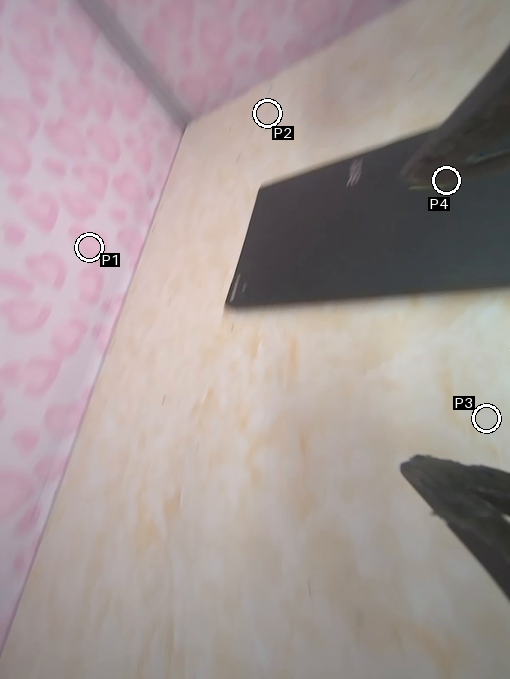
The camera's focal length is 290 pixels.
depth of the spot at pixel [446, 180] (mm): 88
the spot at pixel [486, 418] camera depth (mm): 230
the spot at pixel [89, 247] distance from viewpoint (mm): 542
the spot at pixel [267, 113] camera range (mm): 562
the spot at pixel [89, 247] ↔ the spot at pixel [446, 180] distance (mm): 591
